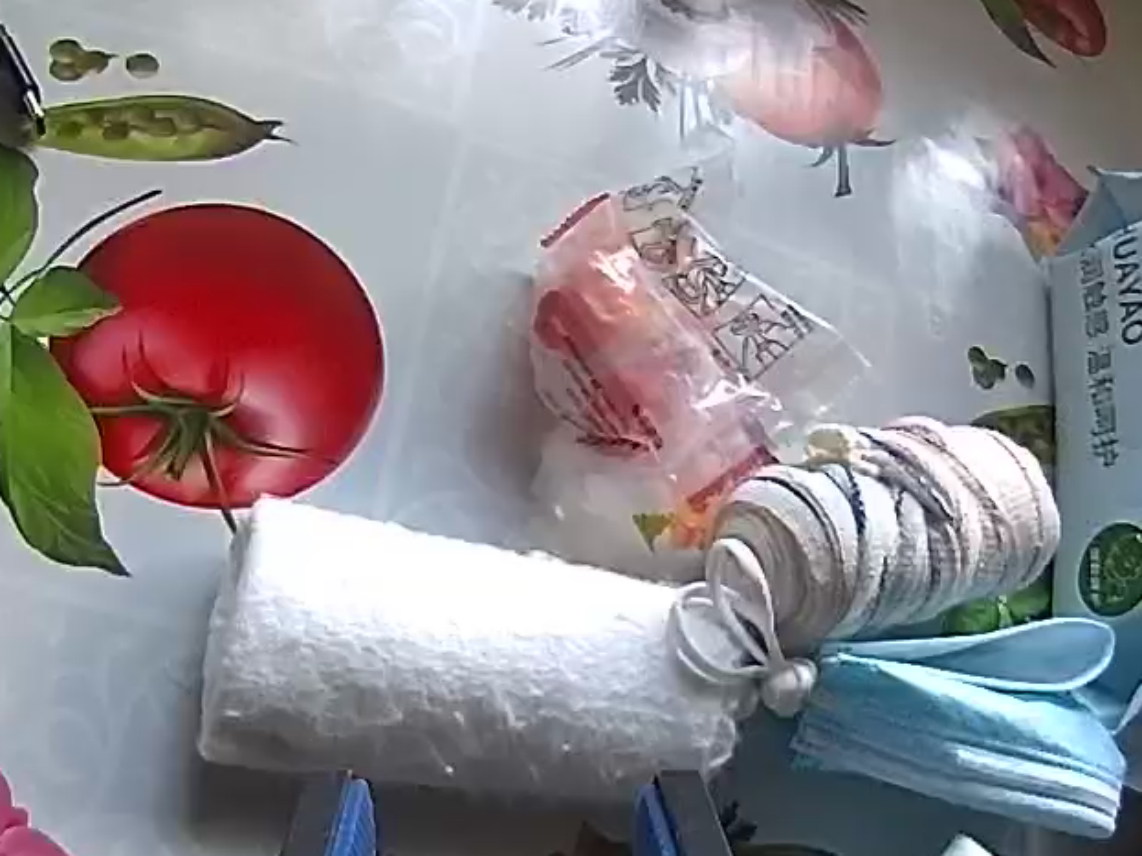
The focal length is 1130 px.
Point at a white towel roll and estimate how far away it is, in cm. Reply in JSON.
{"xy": [373, 649], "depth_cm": 19.7}
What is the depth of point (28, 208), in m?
0.219
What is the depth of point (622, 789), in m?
0.212
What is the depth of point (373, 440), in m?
0.231
